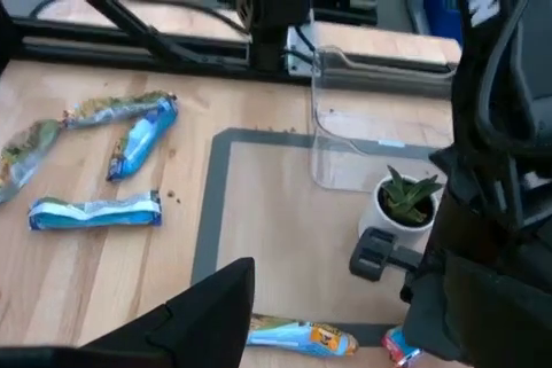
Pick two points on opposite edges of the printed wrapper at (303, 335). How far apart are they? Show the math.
Physical span ≈ 3.1 cm
Edge pixels: (301, 352), (306, 321)
Span in the image = √((306 − 301)² + (352 − 321)²) = 31 px
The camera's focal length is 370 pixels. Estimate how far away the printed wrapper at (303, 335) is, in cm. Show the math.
Distance from the camera = focal length × physical span ÷ span in the image = 370 × 3.1 ÷ 31 = 37.0 cm
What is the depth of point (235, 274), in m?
0.090
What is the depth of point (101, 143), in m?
0.470
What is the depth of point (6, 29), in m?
0.492
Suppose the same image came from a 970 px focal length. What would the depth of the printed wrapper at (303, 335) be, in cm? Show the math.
Distance from the camera = focal length × physical span ÷ span in the image = 970 × 3.1 ÷ 31 = 97.0 cm
